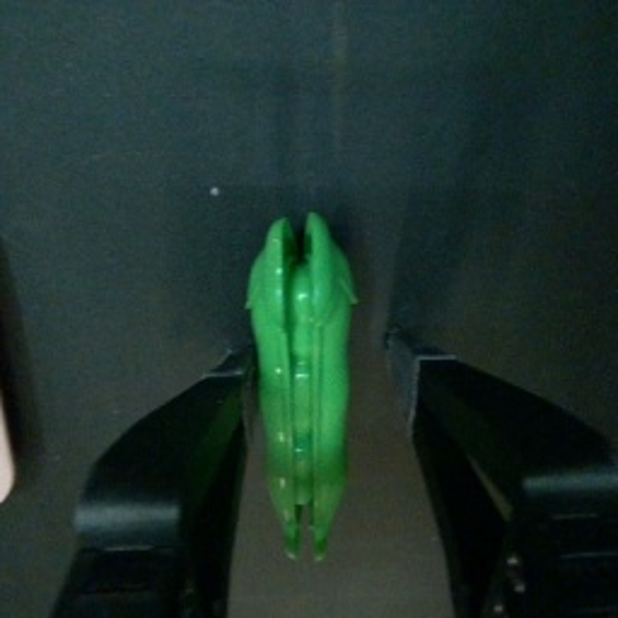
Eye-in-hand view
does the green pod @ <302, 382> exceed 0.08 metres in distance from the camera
Yes.
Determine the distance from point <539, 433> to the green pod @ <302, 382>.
The distance is about 6.3 centimetres.
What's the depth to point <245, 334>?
About 14.7 centimetres from the camera.
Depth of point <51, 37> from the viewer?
It's about 11.5 centimetres away.
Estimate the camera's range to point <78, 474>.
That's 16.4 centimetres.
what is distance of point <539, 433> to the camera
Its depth is about 7.8 centimetres.
